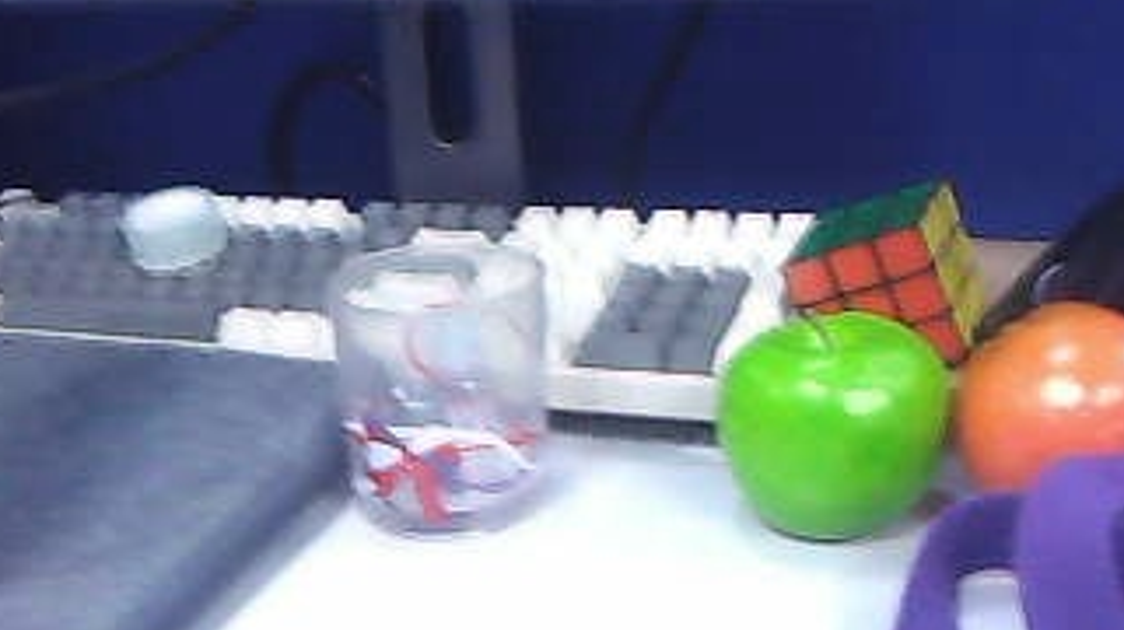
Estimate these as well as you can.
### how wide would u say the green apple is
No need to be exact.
8 centimeters

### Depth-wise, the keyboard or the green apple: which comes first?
the green apple

